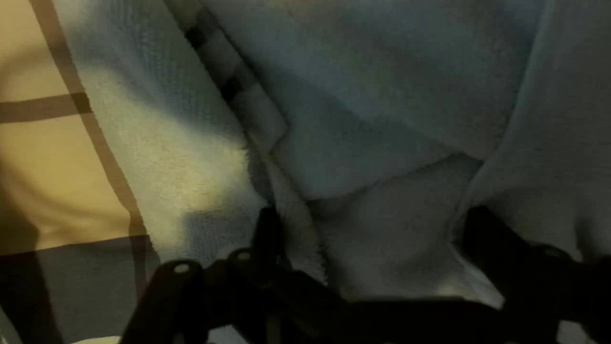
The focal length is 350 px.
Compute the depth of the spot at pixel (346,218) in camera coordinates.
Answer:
152 millimetres.
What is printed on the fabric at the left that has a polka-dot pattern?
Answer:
It has stripes, not polka dots.
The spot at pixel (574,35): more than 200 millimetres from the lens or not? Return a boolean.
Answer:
False
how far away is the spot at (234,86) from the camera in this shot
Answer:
137 millimetres.
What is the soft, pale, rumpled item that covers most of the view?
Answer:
A plush cloth, such as a towel.
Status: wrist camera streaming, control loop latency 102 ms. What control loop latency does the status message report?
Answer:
The status message reports a control loop latency of 102 ms.
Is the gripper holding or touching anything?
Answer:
The gripper's jaws are open and appear to be at the pale fabric, though whether they touch it is unclear.
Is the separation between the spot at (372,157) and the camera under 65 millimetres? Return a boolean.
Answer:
False
